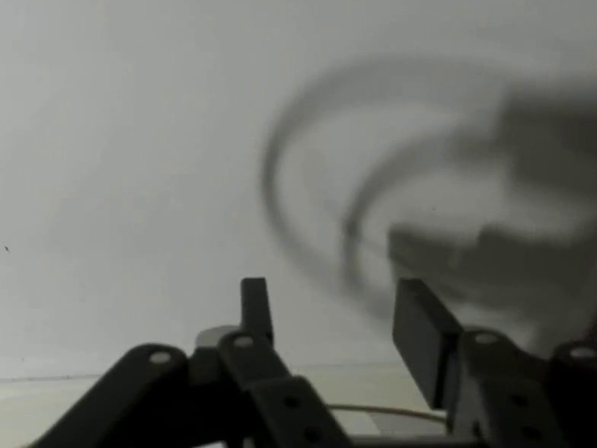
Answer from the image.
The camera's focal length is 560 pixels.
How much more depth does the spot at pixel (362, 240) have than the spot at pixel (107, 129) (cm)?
6.3 cm
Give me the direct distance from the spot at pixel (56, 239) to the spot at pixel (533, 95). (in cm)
24.8 cm
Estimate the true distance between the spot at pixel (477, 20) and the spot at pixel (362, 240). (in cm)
12.5 cm
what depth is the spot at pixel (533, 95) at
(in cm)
27.1 cm
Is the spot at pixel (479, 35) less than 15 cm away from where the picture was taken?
nope
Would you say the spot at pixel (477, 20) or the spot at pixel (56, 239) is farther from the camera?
the spot at pixel (56, 239)
